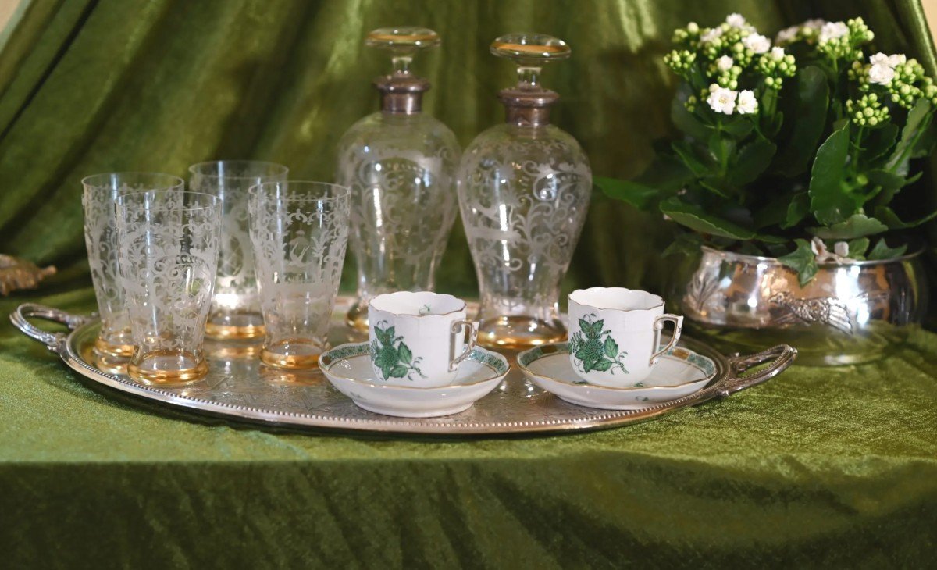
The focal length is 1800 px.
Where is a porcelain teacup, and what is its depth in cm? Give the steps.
Position in the image: (617, 335)
Edge pixels: (568, 346), (682, 320)
Size in the image = sqrt((682 - 568)**2 + (346 - 320)**2) = 117 px
Real size ~ 7.4 cm
Distance = focal length * real size / size in the image = 1800 * 7.4 / 117 = 113.8 cm
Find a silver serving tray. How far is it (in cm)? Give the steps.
Position in the image: (336, 411)
Edge pixels: (16, 326), (781, 372)
Size in the image = sqrt((781 - 16)**2 + (372 - 326)**2) = 766 px
Real size ~ 49.2 cm
Distance = focal length * real size / size in the image = 1800 * 49.2 / 766 = 115.6 cm
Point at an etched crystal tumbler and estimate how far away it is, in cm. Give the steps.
Position in the image: (109, 255)
Edge pixels: (106, 368), (119, 172)
Size in the image = sqrt((119 - 106)**2 + (368 - 172)**2) = 196 px
Real size ~ 13.5 cm
Distance = focal length * real size / size in the image = 1800 * 13.5 / 196 = 124.0 cm
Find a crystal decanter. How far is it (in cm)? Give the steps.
Position in the image: (523, 202)
Edge pixels: (517, 346), (531, 33)
Size in the image = sqrt((531 - 517)**2 + (346 - 33)**2) = 313 px
Real size ~ 22.2 cm
Distance = focal length * real size / size in the image = 1800 * 22.2 / 313 = 127.7 cm
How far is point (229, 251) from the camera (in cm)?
129.6
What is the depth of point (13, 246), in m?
1.448
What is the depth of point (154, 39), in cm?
140.9
